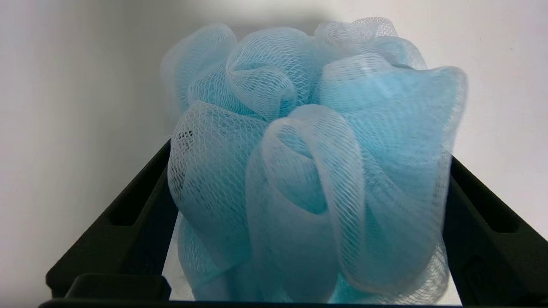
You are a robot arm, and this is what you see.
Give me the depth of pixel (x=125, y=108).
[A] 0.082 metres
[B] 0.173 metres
[B]
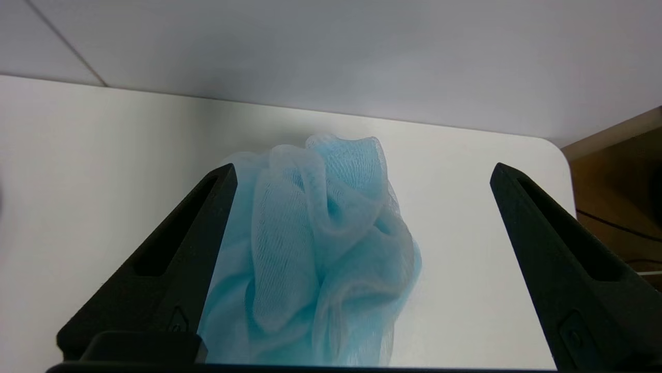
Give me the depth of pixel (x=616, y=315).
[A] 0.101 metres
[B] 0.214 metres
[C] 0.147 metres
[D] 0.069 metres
[D]
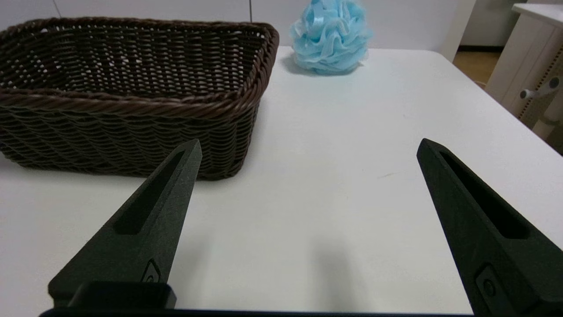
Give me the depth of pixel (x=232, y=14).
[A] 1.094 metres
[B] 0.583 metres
[B]
